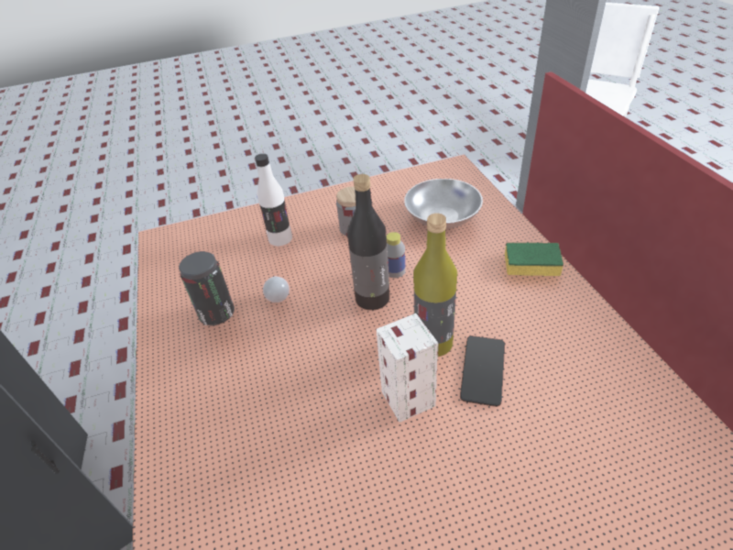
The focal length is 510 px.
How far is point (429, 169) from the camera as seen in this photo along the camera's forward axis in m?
1.482

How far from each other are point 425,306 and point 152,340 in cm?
58.1

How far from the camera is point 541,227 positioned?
1.689 meters

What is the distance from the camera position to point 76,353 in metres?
2.248

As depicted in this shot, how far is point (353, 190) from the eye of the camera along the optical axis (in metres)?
1.236

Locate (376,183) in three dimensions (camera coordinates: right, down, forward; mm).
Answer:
(27, -257, 1446)

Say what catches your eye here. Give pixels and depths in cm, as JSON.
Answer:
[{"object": "sponge", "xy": [533, 258], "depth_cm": 111.7}, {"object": "bottle", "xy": [396, 255], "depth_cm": 111.0}, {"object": "jar", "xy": [206, 288], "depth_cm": 101.1}, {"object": "phone", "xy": [483, 371], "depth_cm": 94.2}]

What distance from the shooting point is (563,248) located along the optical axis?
62.73 inches

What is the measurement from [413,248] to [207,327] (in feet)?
1.645

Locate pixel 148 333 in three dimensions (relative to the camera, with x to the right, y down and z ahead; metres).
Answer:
(-0.460, 0.123, 1.086)

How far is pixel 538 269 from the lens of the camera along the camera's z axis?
111.5cm

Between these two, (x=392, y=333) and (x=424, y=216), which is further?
(x=424, y=216)

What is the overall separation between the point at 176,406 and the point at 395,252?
530 millimetres

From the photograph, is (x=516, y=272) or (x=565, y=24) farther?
(x=565, y=24)

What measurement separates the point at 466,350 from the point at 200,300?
53.5 centimetres

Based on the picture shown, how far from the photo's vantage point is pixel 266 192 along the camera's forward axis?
3.843 ft

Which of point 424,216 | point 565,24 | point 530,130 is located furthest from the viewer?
point 530,130

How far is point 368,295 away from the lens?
3.470ft
